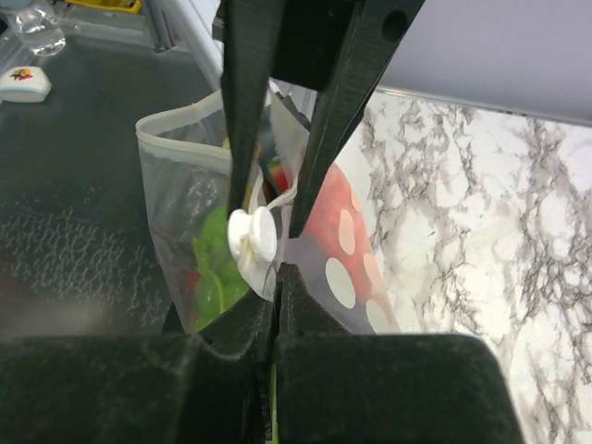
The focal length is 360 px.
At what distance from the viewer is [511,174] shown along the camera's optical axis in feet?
1.853

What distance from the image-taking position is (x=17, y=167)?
532 mm

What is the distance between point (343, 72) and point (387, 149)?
47.9cm

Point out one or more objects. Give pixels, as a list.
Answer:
- small round white slider [252,237]

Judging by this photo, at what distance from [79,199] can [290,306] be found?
521 millimetres

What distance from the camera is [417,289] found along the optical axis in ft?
1.546

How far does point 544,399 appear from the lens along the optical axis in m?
0.416

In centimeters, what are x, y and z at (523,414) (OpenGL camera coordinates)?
(25.5, -21.6, -40.7)

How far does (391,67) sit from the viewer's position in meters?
0.656

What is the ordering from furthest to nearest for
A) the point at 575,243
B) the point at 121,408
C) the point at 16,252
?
the point at 575,243
the point at 16,252
the point at 121,408

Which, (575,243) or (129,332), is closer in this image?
(129,332)

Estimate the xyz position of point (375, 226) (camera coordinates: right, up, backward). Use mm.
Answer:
(108, -2, -512)

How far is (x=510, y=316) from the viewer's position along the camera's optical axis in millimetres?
459

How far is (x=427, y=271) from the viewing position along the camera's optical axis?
0.484m

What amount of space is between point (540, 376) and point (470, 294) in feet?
0.391

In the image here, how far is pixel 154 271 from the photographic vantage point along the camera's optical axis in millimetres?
465

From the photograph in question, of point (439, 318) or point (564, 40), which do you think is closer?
point (439, 318)

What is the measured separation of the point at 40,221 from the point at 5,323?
13.8 centimetres
